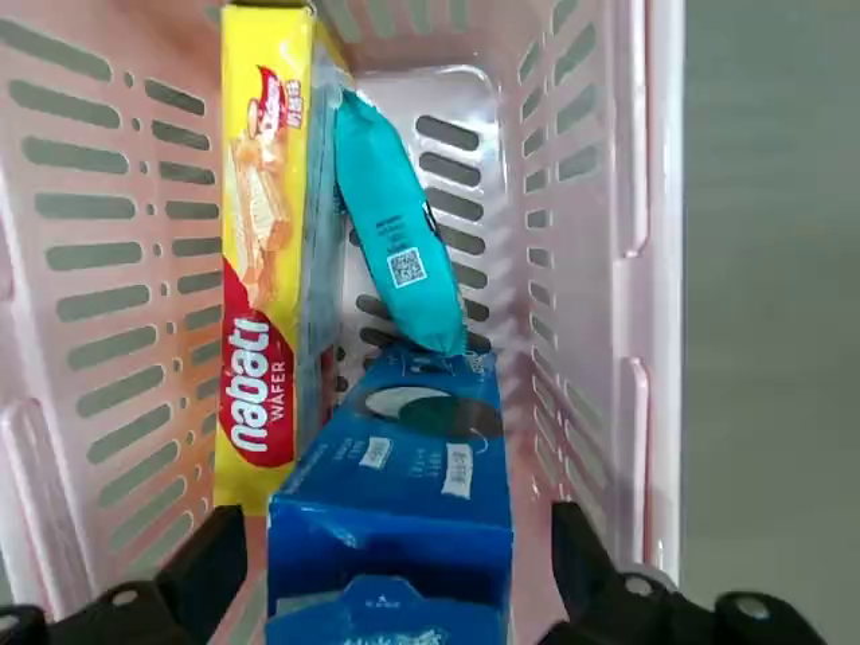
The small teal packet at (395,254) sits 119mm from the gripper's fingertips.
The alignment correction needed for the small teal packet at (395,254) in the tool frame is 8mm to the left and 76mm up.
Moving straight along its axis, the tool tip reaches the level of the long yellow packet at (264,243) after 43mm.
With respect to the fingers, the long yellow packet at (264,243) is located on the left.
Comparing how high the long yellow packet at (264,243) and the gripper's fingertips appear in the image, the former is higher.
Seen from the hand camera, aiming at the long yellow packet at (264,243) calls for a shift up.
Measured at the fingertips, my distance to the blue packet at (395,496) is 30mm.
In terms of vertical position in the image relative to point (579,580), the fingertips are further up.
